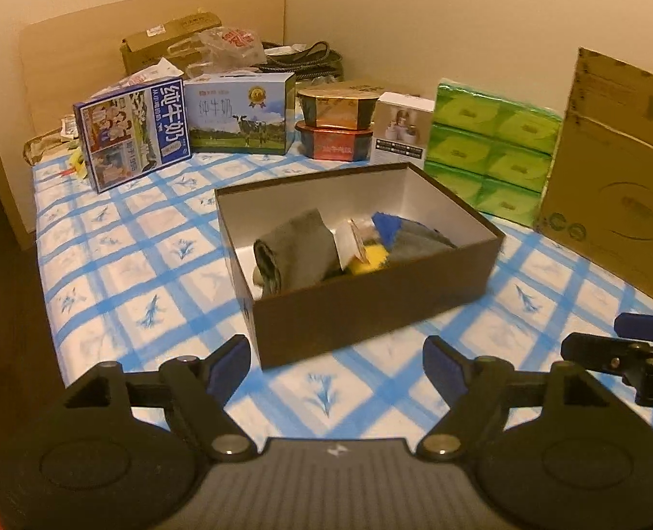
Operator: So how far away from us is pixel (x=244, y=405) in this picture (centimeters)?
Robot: Pixel (x=244, y=405) sits about 36.8 centimeters away.
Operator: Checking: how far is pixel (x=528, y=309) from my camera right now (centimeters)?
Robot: 49.3 centimeters from the camera.
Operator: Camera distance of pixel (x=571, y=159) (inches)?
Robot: 21.5 inches.
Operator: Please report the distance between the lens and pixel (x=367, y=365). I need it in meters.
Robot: Around 0.419 meters.
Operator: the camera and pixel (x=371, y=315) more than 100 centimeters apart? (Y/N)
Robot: N
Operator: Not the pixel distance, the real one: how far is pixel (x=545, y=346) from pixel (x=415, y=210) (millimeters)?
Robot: My estimate is 327 millimeters.
